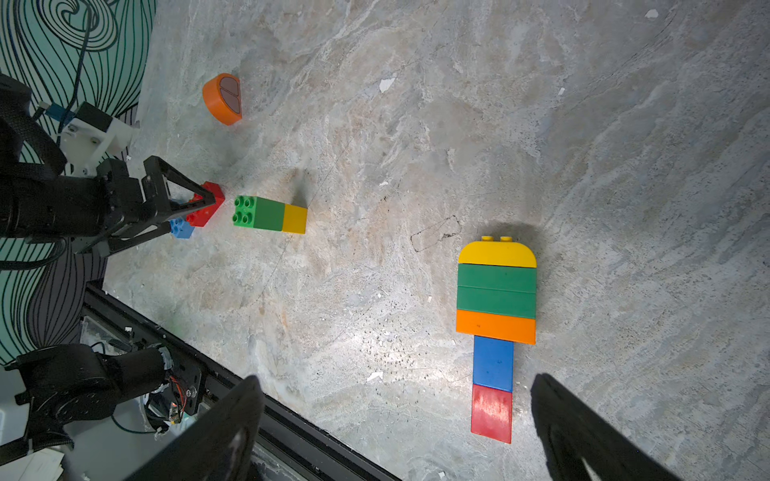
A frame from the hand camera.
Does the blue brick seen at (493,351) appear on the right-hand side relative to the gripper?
Yes.

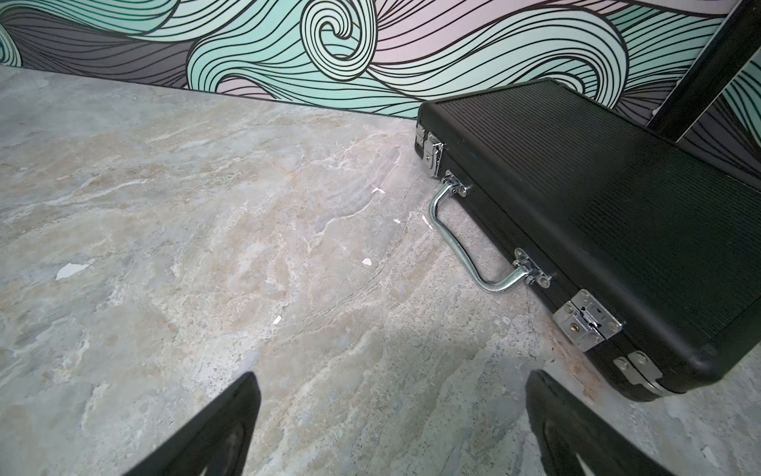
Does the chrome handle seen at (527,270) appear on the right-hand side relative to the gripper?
Yes.

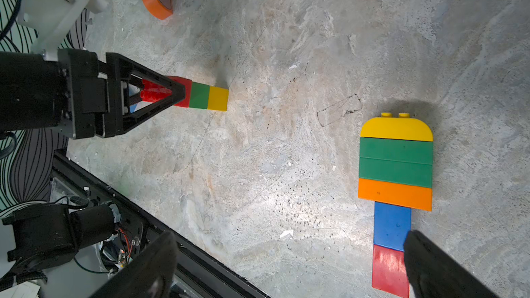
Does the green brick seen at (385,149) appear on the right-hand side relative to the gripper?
Yes.

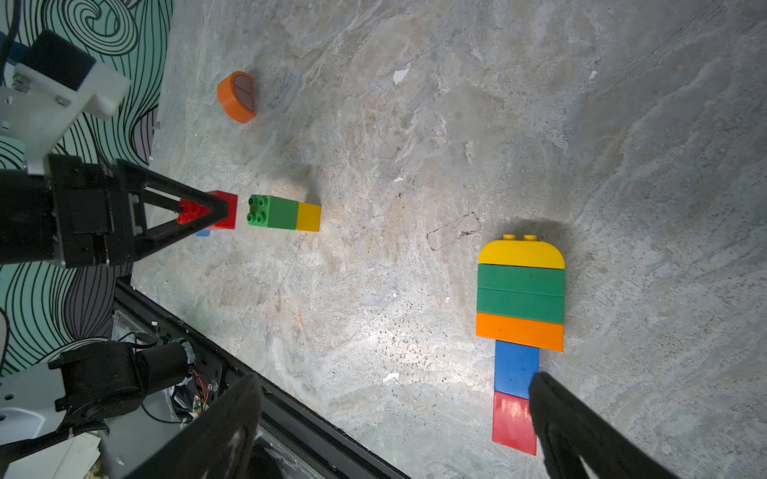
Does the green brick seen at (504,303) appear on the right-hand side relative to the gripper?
Yes.

